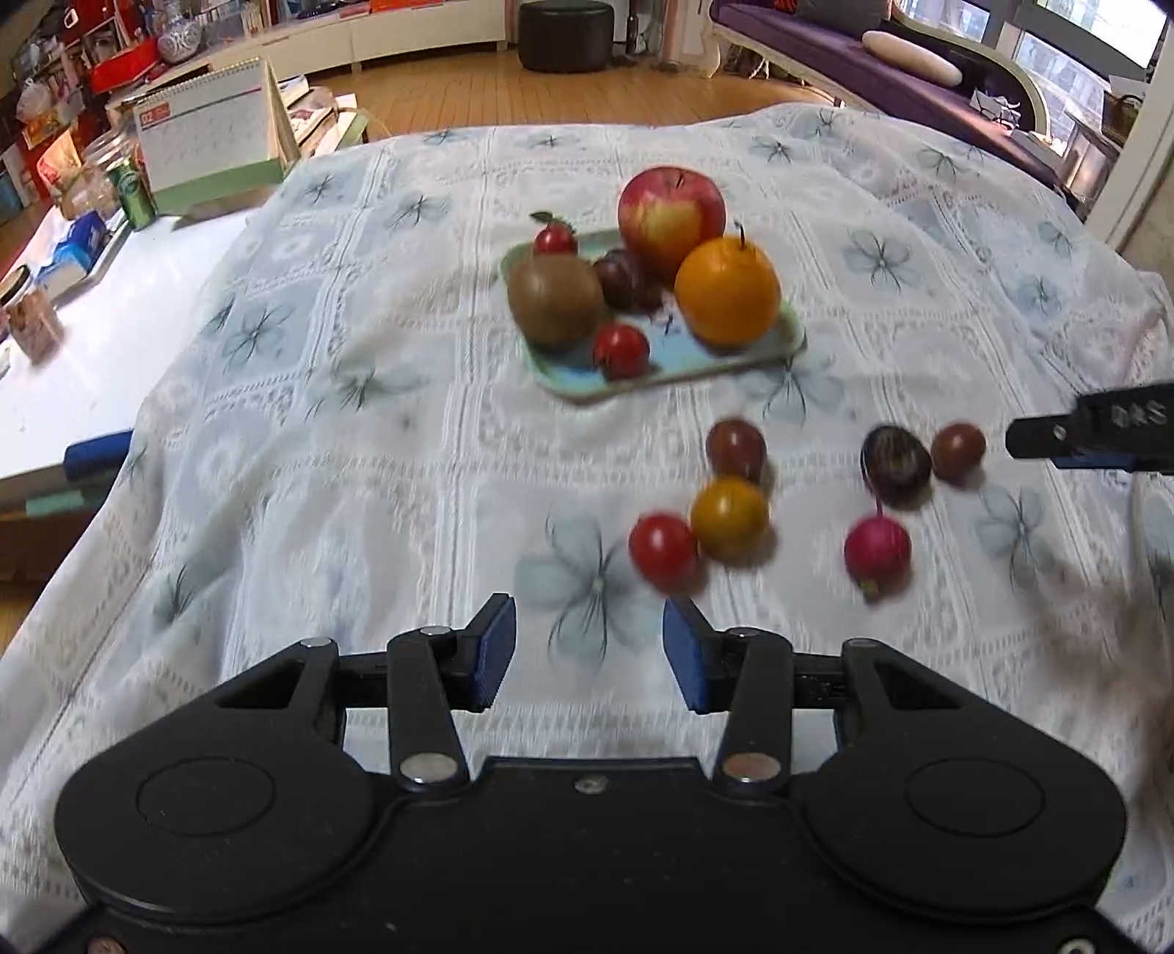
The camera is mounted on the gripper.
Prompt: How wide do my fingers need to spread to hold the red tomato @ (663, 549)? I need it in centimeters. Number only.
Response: 3.0

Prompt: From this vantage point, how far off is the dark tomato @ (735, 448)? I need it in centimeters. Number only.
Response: 27.4

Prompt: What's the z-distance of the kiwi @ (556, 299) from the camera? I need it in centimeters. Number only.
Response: 30.8

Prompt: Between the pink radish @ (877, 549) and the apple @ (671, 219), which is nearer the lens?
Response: pink radish

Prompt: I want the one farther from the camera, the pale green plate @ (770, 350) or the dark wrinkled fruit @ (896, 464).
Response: pale green plate

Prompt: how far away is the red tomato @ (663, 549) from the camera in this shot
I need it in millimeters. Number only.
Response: 247

